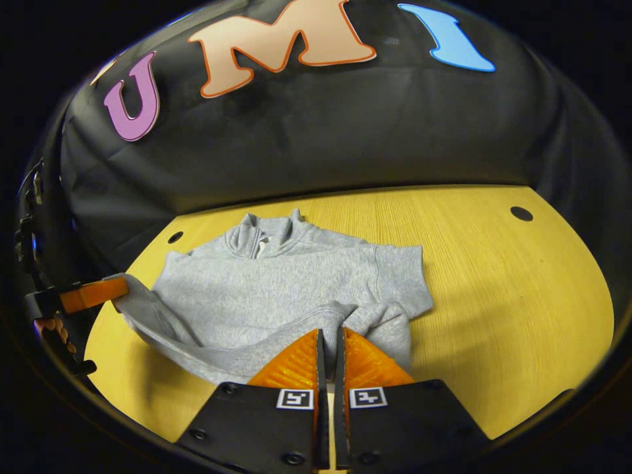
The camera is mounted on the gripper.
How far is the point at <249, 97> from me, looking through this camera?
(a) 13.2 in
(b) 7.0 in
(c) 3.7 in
a
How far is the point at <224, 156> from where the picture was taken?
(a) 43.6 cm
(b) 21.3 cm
a
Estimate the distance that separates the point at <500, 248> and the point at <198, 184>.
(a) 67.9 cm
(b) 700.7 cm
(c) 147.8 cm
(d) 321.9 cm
a
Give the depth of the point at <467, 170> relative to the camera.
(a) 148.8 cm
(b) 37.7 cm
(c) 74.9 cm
b
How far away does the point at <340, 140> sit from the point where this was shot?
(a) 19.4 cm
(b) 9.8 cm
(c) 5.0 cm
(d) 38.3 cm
d
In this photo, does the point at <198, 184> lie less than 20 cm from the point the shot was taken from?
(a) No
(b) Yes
a
